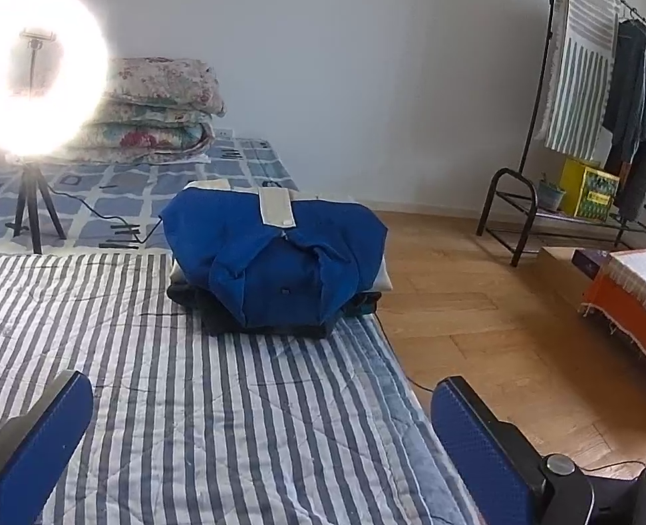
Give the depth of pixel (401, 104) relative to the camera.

1789mm.

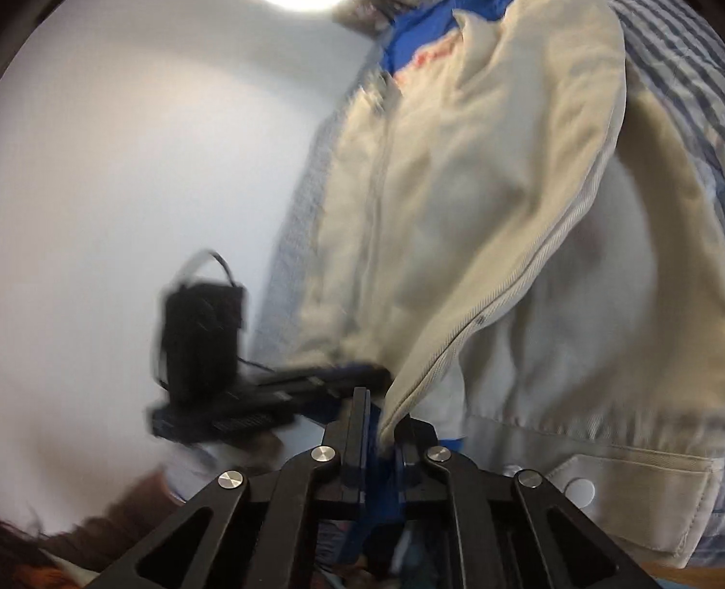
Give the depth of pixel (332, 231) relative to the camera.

365mm.

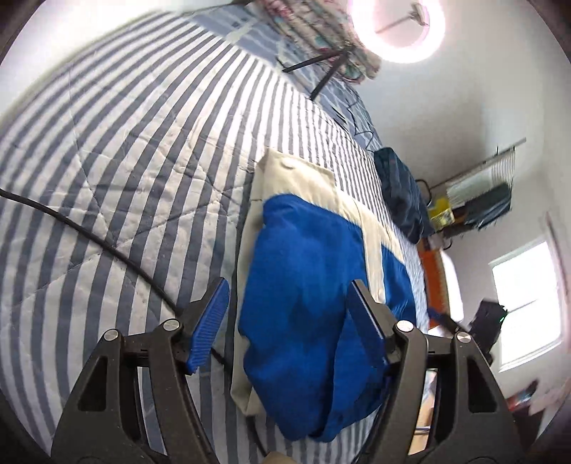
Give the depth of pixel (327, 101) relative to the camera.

652mm.

